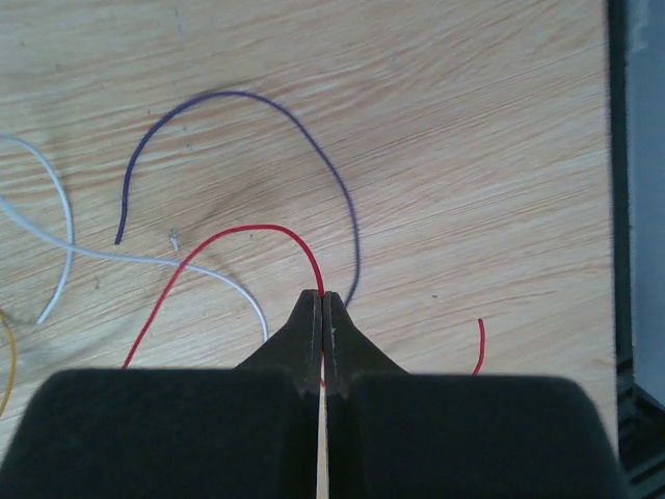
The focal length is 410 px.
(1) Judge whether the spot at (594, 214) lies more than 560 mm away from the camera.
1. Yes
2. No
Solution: 2. No
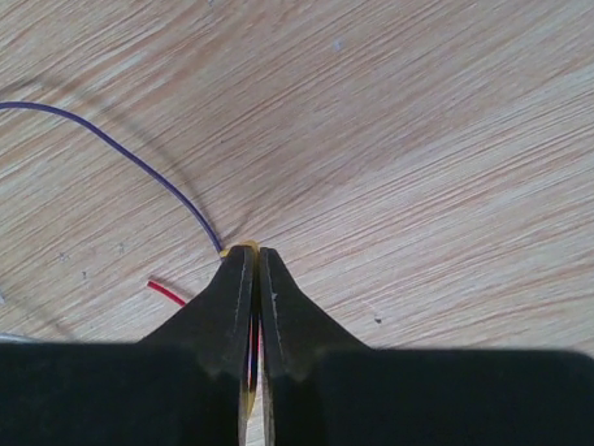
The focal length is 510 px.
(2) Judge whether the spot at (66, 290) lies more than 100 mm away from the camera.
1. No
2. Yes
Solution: 2. Yes
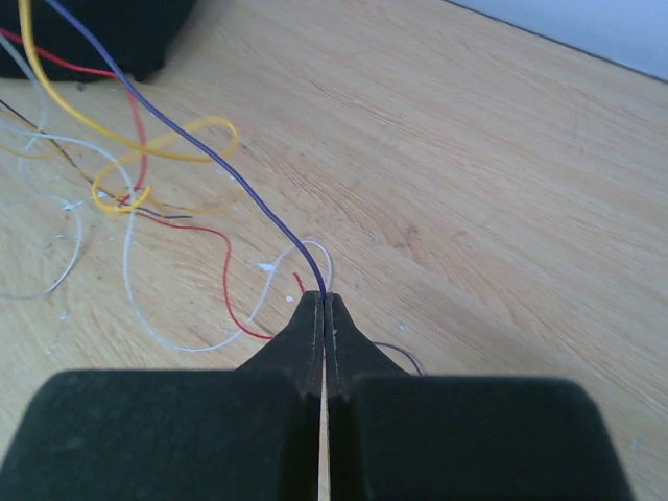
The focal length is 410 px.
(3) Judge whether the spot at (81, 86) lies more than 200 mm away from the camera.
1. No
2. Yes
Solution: 2. Yes
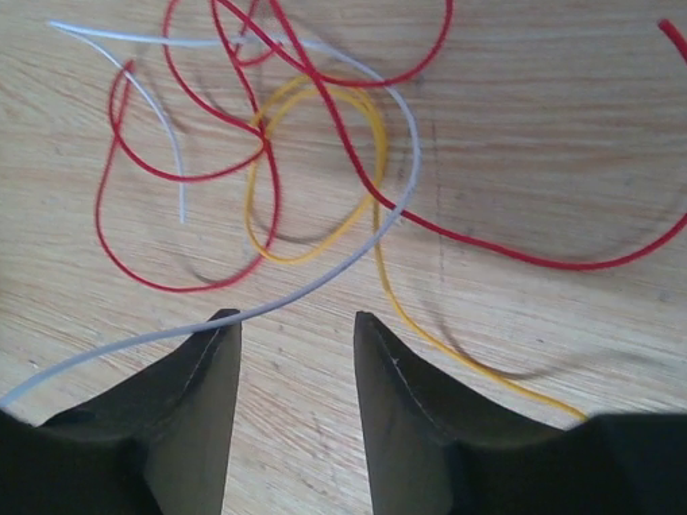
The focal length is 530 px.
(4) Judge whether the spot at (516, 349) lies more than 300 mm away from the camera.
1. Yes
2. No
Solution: 2. No
